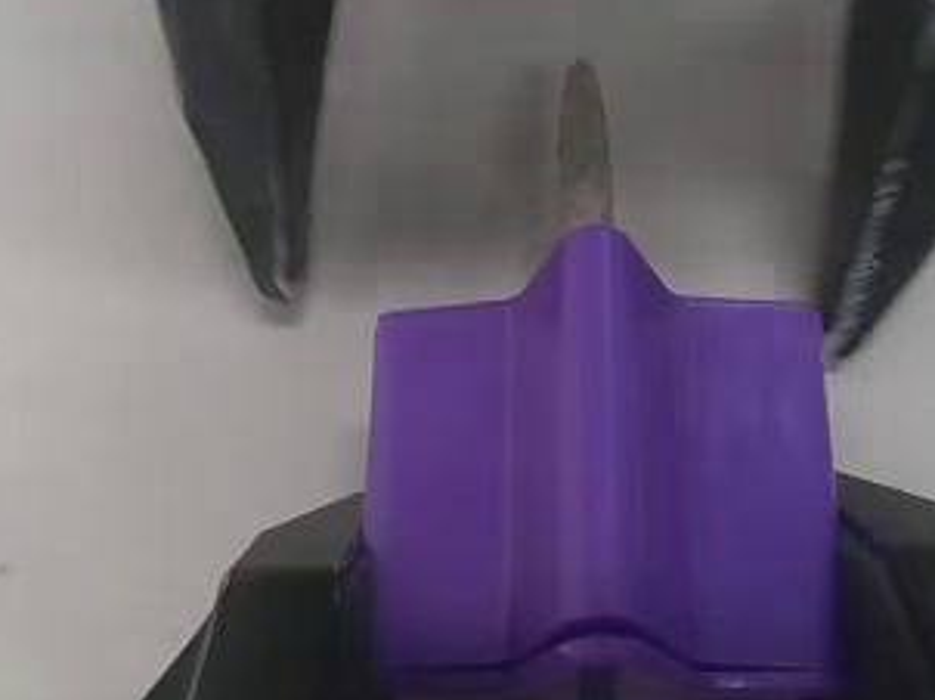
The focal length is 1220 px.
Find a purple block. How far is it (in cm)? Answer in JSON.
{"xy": [595, 459], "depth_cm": 7.6}
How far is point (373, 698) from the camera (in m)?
0.078
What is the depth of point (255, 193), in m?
0.102
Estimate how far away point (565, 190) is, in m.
0.108
